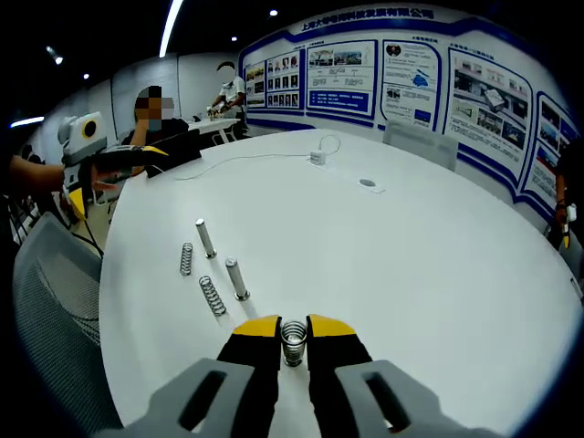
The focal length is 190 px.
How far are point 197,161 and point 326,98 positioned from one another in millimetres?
2364

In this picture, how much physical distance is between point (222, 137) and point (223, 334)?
2.255 metres

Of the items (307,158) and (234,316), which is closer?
(234,316)

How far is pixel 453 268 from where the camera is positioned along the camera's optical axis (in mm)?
219

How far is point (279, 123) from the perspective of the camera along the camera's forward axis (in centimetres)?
326.8

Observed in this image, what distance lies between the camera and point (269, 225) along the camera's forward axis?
30.3cm

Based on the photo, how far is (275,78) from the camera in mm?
2762

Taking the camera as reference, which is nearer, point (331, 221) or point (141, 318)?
point (141, 318)

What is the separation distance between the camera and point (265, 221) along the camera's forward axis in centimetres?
31.4

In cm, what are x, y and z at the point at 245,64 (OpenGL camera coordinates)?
(-115.7, 378.1, -319.1)

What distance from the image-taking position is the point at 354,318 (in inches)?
6.98

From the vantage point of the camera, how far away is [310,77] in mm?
2217

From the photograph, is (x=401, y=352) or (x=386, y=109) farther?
(x=386, y=109)

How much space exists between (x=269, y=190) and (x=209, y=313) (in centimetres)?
28.4

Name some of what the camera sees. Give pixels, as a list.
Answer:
- small coiled steel spring (292,342)

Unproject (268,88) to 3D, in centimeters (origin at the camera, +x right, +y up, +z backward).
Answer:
(-52.0, 268.5, -301.3)

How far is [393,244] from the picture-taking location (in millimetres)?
268

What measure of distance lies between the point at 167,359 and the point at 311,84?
3126 millimetres
